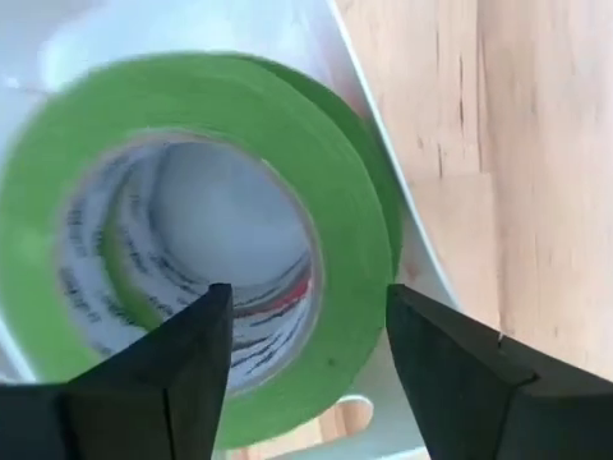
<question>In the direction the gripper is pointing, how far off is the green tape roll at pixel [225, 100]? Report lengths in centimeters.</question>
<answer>1.3 centimeters</answer>
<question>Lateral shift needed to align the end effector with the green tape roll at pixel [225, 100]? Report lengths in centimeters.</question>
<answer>Left 2.3 centimeters</answer>
